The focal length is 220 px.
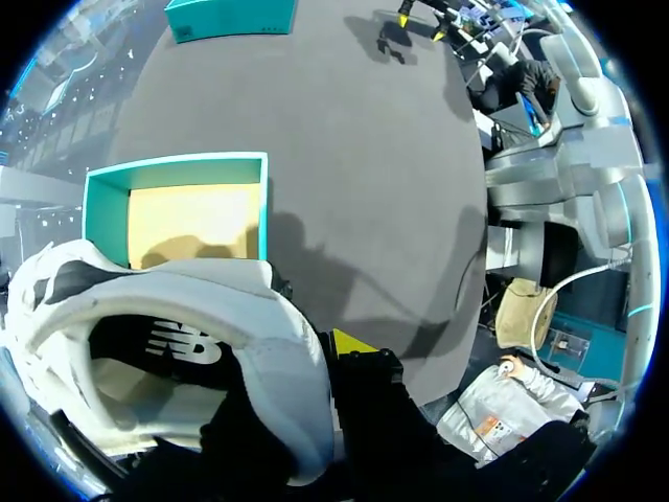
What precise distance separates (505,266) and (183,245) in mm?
1333

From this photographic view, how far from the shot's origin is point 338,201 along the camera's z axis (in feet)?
1.351

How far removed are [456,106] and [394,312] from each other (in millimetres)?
632

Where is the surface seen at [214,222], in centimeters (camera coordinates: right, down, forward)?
(-19.7, -4.9, 35.1)

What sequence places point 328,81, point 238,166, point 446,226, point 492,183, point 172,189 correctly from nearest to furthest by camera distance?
point 238,166, point 172,189, point 328,81, point 446,226, point 492,183

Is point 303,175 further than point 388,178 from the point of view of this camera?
No

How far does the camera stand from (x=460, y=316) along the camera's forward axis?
53.1 cm

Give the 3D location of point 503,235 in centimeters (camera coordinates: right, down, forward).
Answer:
(90.4, -7.5, 87.2)

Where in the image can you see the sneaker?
[280, 361]

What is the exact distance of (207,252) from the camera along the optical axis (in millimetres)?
351

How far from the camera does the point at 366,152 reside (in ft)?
1.376

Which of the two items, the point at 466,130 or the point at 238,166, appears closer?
the point at 238,166

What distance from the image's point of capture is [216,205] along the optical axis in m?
0.349

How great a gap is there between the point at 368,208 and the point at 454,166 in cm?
29.6

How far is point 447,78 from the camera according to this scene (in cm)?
47.5

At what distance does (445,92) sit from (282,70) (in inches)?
18.96

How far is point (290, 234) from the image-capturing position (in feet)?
1.288

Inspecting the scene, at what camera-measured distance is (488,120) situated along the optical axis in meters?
0.811
